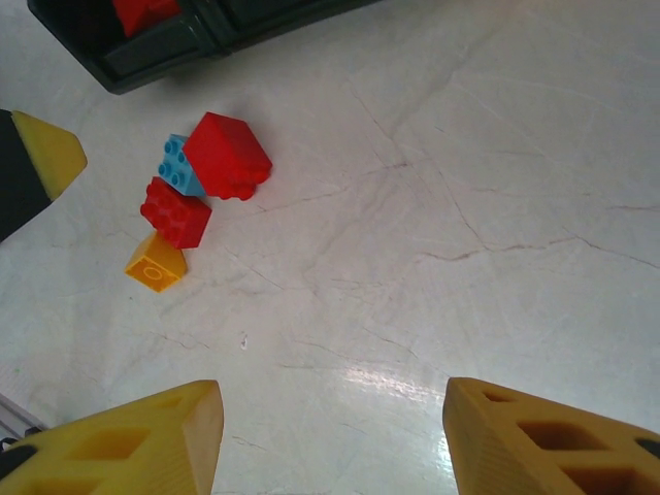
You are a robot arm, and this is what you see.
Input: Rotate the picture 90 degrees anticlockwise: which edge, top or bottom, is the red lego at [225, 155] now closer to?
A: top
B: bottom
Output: B
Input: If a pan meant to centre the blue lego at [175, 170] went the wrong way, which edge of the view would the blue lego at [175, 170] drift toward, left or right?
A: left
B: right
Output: A
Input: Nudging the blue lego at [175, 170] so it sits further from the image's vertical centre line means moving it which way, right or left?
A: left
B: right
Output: A
